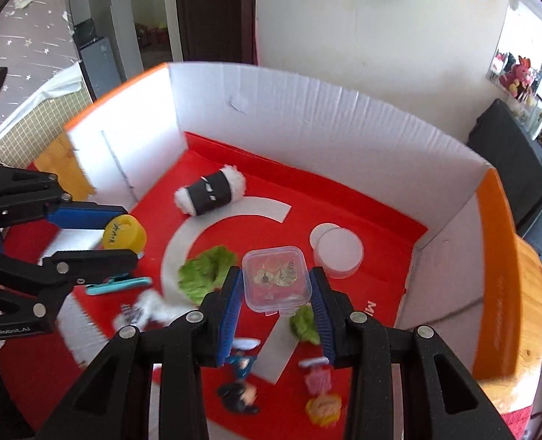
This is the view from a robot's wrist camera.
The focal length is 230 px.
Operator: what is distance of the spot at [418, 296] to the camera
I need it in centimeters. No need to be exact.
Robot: Somewhere near 14 cm.
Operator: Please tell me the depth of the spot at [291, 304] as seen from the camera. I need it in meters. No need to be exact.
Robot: That's 0.10 m.
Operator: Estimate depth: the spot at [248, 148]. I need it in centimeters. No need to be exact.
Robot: About 20 cm from the camera.
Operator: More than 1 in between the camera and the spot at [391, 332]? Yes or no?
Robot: yes
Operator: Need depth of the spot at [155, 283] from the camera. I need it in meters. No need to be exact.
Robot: About 0.16 m from the camera.
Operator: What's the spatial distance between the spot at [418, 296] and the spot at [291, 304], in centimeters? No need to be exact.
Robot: ~11 cm
